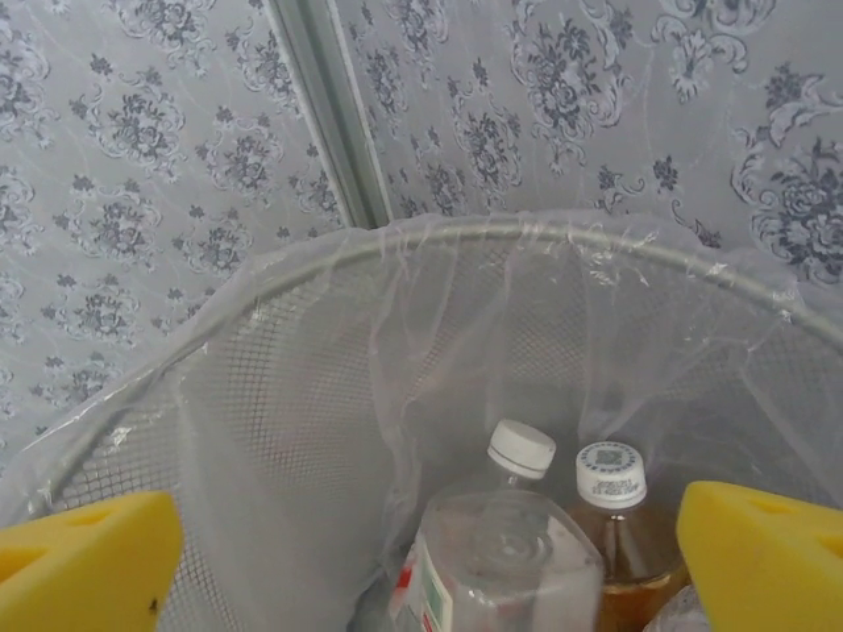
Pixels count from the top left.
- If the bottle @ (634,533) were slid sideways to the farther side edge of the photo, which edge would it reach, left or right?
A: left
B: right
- A
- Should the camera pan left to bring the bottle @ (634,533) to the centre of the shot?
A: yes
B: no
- B
